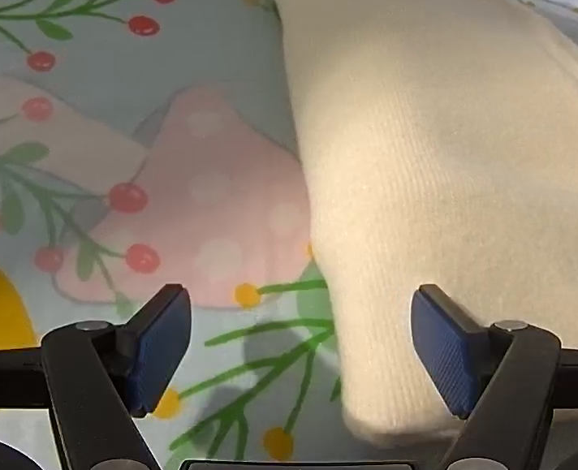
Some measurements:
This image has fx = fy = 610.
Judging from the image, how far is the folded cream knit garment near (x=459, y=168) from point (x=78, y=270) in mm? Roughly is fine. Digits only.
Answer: 131
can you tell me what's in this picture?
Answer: a cream ribbed knit item lies on a colorful printed cloth with berries and leafy sprigs, with two dark gripper fingers in the foreground.
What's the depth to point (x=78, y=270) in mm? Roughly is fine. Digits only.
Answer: 193
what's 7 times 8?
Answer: 7 times 8 is 56.
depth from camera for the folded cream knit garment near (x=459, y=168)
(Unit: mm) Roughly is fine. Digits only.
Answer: 197
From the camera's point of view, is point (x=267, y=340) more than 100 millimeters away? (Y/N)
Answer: Y
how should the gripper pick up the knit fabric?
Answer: pinch a fold or edge gently and lift slowly so the knit doesn't stretch or snag.
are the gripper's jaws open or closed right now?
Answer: open
